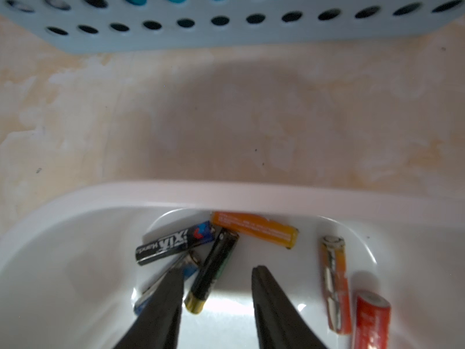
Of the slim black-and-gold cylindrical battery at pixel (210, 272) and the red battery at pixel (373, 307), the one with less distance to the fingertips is the slim black-and-gold cylindrical battery.
